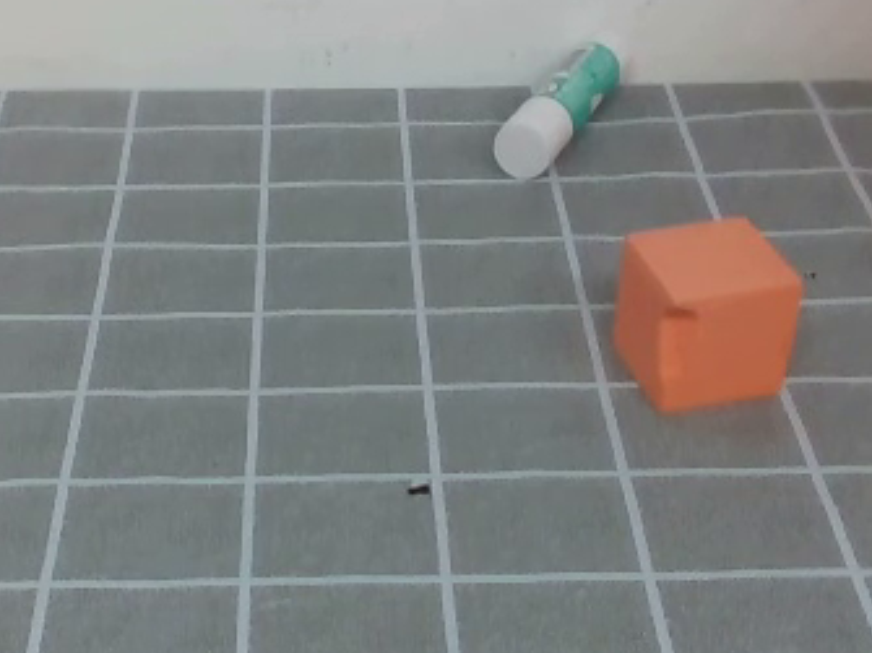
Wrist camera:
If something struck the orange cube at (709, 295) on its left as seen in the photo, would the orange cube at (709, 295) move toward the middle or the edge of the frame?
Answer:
The edge.
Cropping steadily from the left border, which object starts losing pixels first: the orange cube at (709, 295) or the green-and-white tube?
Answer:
The green-and-white tube.
